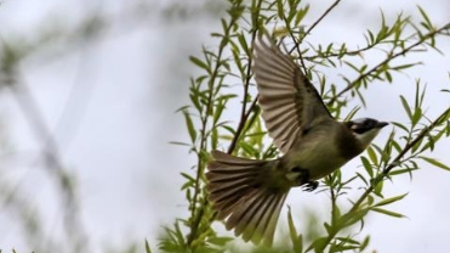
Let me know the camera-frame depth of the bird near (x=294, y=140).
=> Maybe 4.7 feet.
